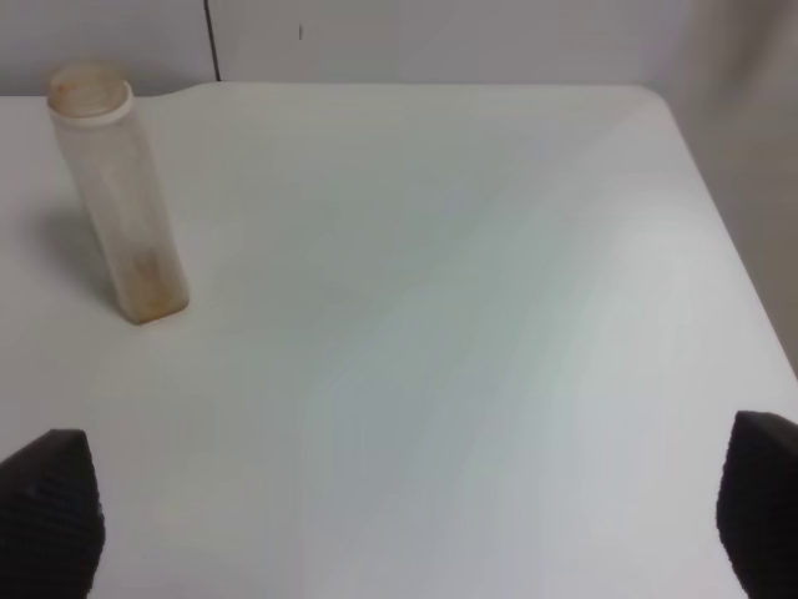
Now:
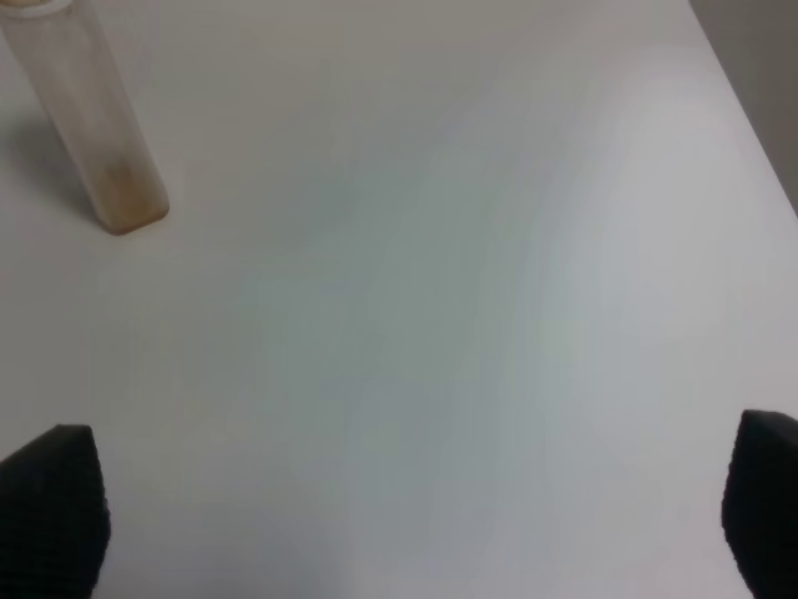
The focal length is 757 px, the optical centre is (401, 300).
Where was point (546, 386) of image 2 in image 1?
[537, 503]
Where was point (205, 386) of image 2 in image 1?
[209, 480]
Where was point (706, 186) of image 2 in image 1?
[695, 318]
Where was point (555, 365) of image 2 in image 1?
[546, 482]
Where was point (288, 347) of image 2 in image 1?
[292, 446]
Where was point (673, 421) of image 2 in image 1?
[658, 547]
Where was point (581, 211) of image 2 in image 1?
[577, 333]
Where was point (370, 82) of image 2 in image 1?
[386, 197]
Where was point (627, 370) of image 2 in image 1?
[615, 492]
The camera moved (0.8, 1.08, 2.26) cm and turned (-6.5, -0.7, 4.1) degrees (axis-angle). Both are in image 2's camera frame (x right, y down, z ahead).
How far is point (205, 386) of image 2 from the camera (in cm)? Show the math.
Match in image 1: (209, 480)
Lens distortion: small
Corrected for the turn = (209, 480) rotated by (6.5, 0.7, -4.1) degrees = (233, 403)
Shift in x = 233 - 205 = 28 px
Pixels from centre = 233 - 401 = -168 px
Depth = (focal length · move right - pixels from centre · move ahead) / shift = (757 · 0.8 - (-168) · 2.26) / 28 = (605.6 - (-379.68)) / 28 = 985.28 / 28 = 35.2 cm
